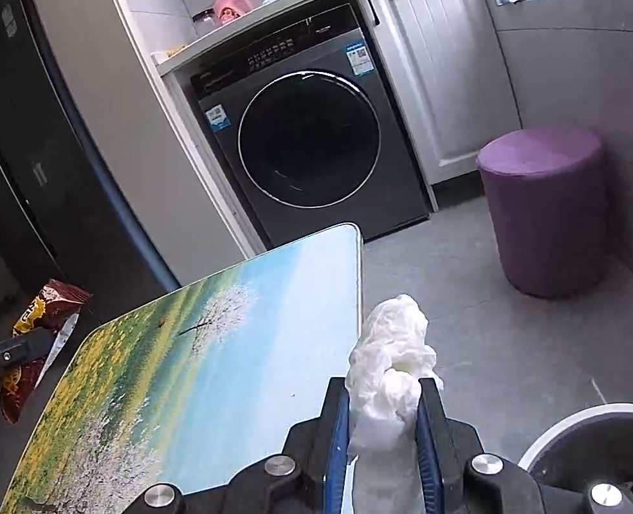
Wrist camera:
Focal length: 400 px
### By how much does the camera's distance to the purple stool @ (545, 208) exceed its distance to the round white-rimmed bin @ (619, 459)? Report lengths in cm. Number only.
37.8

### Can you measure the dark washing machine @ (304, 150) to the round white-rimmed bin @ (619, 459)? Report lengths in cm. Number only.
121.8

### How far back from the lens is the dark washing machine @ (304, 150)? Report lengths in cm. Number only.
130.7

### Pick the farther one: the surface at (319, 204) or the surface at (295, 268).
surface at (319, 204)

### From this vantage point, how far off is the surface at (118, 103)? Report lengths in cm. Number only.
117.8

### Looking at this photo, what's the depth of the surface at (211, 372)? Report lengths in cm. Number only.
39.4

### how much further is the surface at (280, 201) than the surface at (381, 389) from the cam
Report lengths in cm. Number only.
129.9

